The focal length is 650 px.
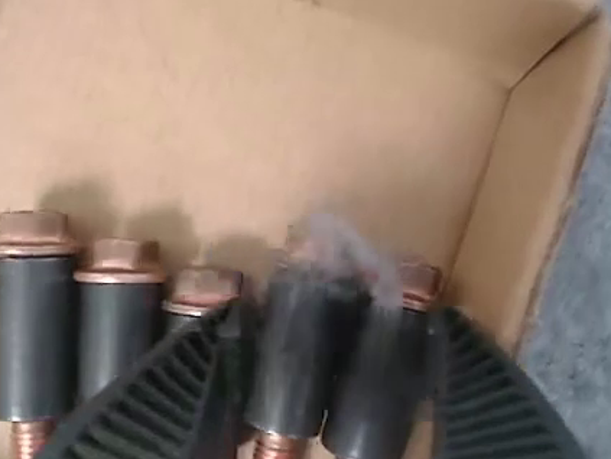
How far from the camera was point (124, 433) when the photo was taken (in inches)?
3.62

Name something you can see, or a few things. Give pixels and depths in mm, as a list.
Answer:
- cardboard box (540, 178): 123 mm

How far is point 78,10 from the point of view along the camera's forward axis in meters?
0.154

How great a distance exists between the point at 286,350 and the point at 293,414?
13 mm

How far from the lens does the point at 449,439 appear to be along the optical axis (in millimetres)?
93

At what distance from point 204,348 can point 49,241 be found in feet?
0.150

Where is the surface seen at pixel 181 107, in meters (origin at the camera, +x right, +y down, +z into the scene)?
(-0.029, -0.029, 0.155)

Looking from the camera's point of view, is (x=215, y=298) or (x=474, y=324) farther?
(x=215, y=298)

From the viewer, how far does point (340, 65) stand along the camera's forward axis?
15.4cm

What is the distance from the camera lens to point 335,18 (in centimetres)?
15.3

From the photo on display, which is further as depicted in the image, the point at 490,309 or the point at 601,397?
the point at 601,397

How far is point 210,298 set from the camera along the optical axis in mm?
141

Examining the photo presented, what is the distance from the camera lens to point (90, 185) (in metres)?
0.156

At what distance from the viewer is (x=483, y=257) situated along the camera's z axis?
0.451ft

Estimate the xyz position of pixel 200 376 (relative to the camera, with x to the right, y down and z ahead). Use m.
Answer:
(-0.017, 0.024, 0.108)

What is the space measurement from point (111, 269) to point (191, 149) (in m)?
0.035

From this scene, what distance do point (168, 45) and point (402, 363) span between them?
0.090 m
